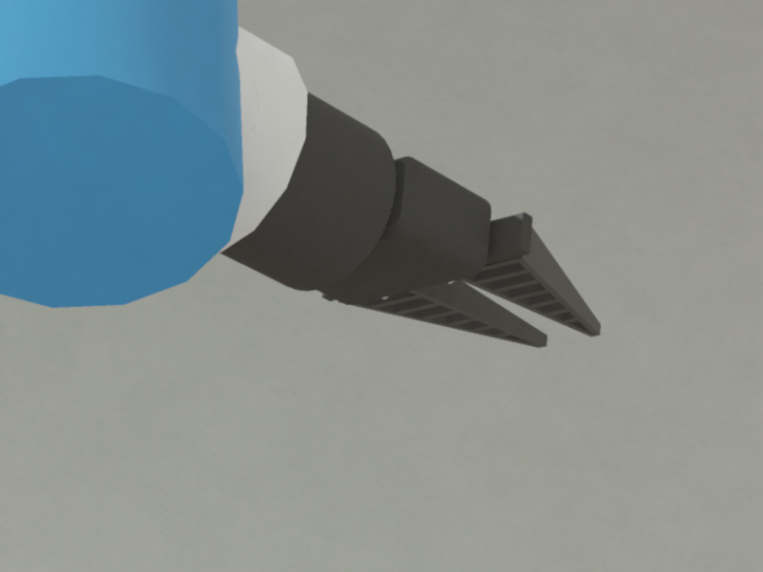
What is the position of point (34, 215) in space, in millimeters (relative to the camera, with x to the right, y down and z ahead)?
(-113, -23, 784)

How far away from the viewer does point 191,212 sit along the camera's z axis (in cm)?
78.7

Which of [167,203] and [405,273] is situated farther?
[405,273]

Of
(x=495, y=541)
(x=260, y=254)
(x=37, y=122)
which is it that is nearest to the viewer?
(x=37, y=122)

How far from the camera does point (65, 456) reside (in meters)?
2.41

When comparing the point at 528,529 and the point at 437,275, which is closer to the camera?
the point at 437,275

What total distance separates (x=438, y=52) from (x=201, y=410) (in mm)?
600

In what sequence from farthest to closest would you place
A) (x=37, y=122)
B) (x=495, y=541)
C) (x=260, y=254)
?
(x=495, y=541), (x=260, y=254), (x=37, y=122)

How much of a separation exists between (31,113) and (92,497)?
5.433ft

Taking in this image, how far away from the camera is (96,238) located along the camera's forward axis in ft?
2.60

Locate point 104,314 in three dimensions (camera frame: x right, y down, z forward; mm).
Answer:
(-293, 30, 2536)

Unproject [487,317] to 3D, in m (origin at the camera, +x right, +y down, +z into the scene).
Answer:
(0.044, 0.013, 0.984)

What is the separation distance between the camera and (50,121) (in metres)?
0.75

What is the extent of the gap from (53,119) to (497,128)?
200.2 cm

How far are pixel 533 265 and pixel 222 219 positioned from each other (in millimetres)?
171

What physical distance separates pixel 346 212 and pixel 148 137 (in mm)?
123

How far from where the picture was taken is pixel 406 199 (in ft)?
2.89

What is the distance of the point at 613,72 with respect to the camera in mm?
2802

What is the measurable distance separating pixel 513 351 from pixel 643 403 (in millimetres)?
148

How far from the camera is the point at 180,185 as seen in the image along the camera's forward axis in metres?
0.78

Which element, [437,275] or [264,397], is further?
[264,397]

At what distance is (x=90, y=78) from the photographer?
2.428 feet

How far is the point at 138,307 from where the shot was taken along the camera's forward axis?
2.54m
